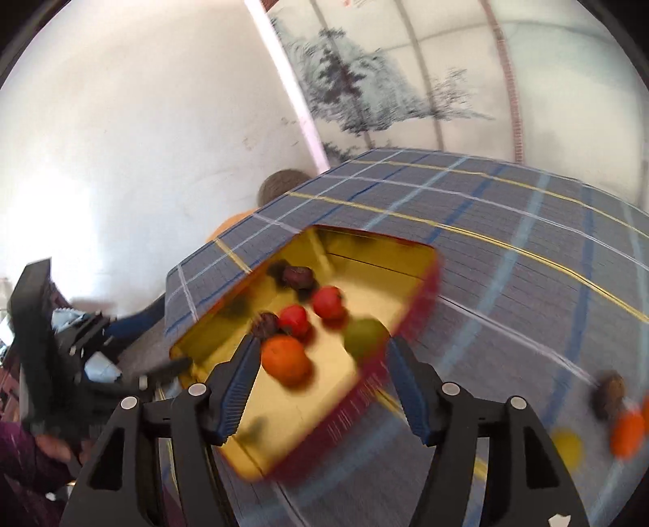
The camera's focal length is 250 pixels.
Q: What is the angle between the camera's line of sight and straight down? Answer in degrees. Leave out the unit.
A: 56
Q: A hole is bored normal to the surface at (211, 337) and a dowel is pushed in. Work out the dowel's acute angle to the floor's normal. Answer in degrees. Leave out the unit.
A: 89
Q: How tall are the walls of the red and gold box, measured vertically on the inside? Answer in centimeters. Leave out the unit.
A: 4.7
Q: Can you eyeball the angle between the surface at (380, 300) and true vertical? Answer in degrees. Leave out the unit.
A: 86
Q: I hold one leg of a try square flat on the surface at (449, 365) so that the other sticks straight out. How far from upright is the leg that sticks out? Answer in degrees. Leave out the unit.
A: 0
